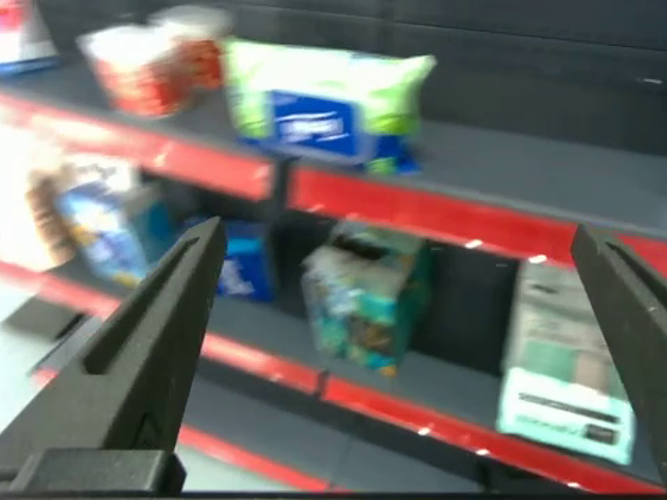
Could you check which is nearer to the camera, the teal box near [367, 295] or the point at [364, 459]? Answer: the teal box near [367, 295]
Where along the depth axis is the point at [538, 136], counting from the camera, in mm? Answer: 493 mm
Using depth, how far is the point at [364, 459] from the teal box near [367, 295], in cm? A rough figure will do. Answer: 56 cm
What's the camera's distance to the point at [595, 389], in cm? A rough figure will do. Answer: 62 cm
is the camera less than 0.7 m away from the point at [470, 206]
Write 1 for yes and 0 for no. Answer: 1
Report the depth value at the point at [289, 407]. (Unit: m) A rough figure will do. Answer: 1.11 m
